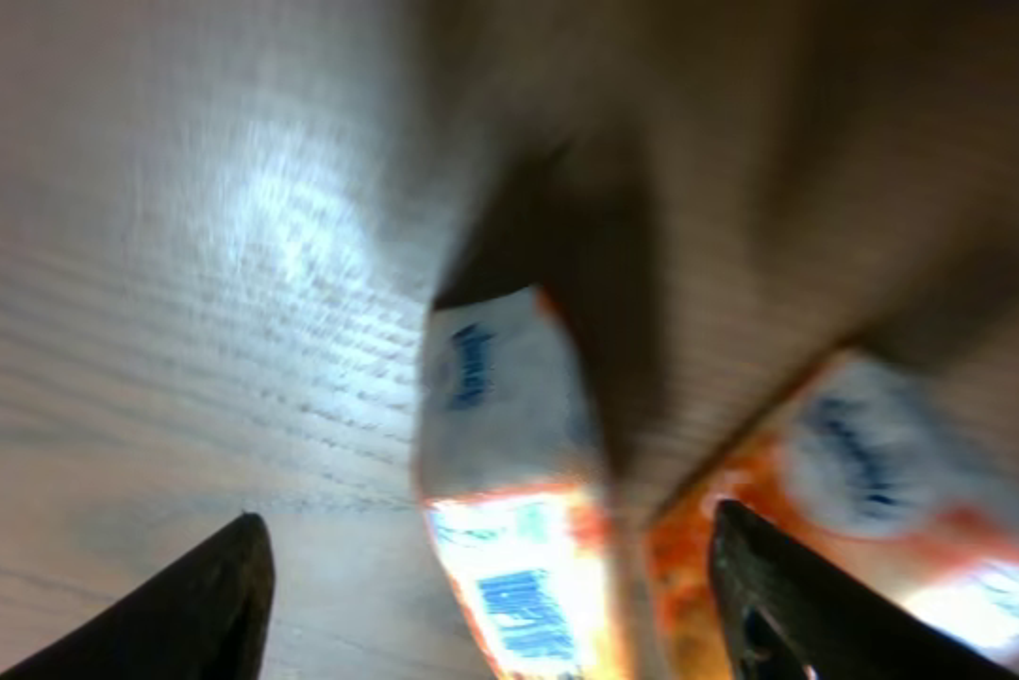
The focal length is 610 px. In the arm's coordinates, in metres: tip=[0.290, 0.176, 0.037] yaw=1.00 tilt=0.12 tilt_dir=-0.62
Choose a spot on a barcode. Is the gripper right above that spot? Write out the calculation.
Barcode: at (523, 607)
Going straight down, the gripper lands at: (476, 546)
Error right in the image: about 0.008 m
Error up in the image: about -0.015 m
Image right, in the arm's axes = (cos(yaw), sin(yaw)) = (cos(1.00), sin(1.00)) = (0.540, 0.841)
Image up, in the arm's axes = (-sin(yaw), cos(yaw)) = (-0.841, 0.540)
Move = error right * image right + error up * image up = 0.008 * (0.540, 0.841) + (-0.015) * (-0.841, 0.540) = (0.017, -0.001) m
Goal = tip + move = (0.290, 0.176) + (0.017, -0.001) = (0.307, 0.175) m
Length of the move = sqrt(0.017^2 + (-0.001)^2) = 0.017 m
Lined up (within 0.02 m)? 0.017 < 0.02, so yes
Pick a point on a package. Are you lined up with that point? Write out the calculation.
Package: at (850, 465)
Going straight down, the gripper lands at: (476, 546)
Error right in the image: about 0.071 m
Error up in the image: about -0.002 m
Image right, in the arm's axes = (cos(yaw), sin(yaw)) = (cos(1.00), sin(1.00)) = (0.540, 0.841)
Image up, in the arm's axes = (-sin(yaw), cos(yaw)) = (-0.841, 0.540)
Move = error right * image right + error up * image up = 0.071 * (0.540, 0.841) + (-0.002) * (-0.841, 0.540) = (0.040, 0.059) m
Goal = tip + move = (0.290, 0.176) + (0.040, 0.059) = (0.330, 0.235) m
Length of the move = sqrt(0.040^2 + 0.059^2) = 0.071 m
Lined up (within 0.02 m)? 0.071 >= 0.02, so no
